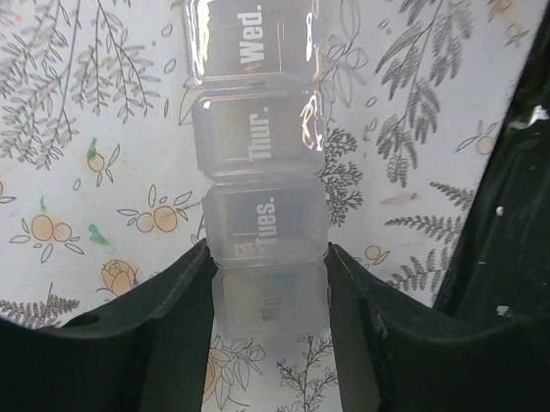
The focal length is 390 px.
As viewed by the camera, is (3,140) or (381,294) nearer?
(381,294)

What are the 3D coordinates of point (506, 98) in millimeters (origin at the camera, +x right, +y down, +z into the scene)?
(107, -50, 176)

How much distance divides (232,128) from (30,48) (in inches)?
4.77

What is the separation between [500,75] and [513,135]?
1.15 inches

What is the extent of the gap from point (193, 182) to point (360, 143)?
8.0 centimetres

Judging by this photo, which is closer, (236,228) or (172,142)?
(236,228)

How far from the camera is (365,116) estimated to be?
0.581 ft

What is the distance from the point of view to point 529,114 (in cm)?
18.0

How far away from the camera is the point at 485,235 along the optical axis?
189 mm

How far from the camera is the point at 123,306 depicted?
0.083m

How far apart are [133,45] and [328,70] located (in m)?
0.089

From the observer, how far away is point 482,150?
18.0 centimetres

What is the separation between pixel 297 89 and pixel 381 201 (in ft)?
0.285

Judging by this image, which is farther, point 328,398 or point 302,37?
point 328,398

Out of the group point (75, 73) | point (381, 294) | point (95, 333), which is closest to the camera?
point (95, 333)

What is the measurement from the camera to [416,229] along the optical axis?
0.186 m

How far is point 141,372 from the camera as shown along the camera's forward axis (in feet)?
0.211

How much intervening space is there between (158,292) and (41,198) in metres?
0.127

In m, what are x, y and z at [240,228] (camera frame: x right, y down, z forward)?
(-0.011, 0.007, 0.126)

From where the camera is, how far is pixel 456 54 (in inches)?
6.80

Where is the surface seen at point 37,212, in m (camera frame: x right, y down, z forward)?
(-0.114, 0.003, 0.185)

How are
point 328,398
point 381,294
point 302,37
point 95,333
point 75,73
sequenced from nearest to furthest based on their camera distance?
point 95,333 < point 381,294 < point 302,37 < point 75,73 < point 328,398

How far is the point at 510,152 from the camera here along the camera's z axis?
182mm
